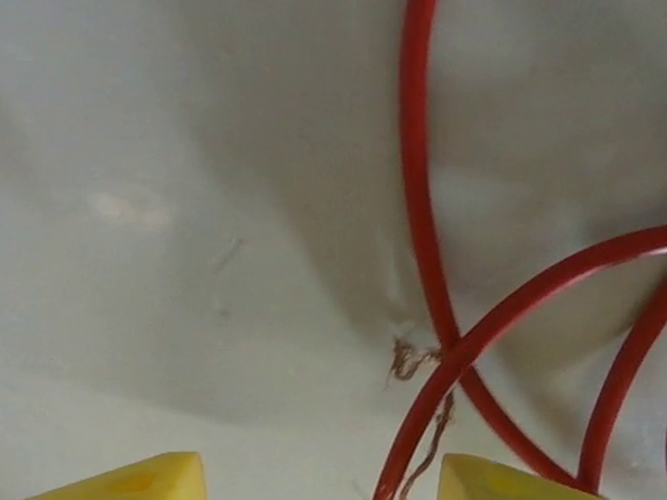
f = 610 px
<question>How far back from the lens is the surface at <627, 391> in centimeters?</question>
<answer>8.7 centimeters</answer>
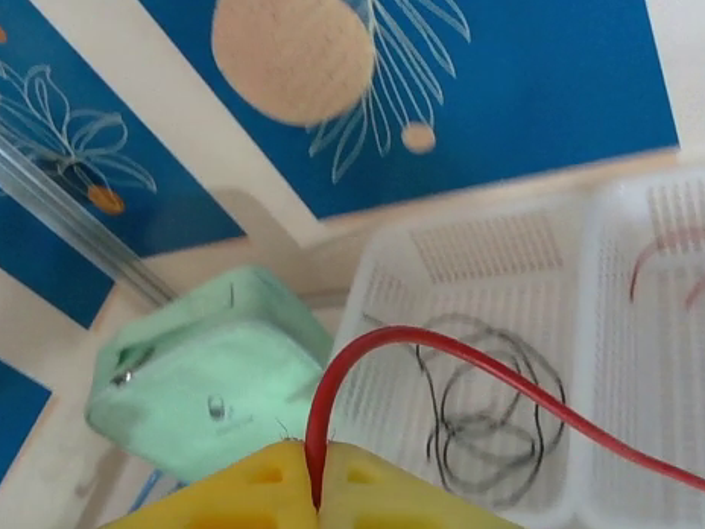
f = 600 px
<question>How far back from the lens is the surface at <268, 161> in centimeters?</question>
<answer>72.2 centimeters</answer>
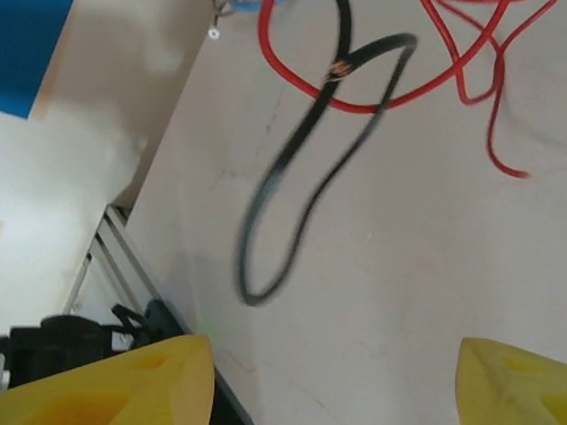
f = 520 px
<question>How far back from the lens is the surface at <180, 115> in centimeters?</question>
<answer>60.2 centimeters</answer>
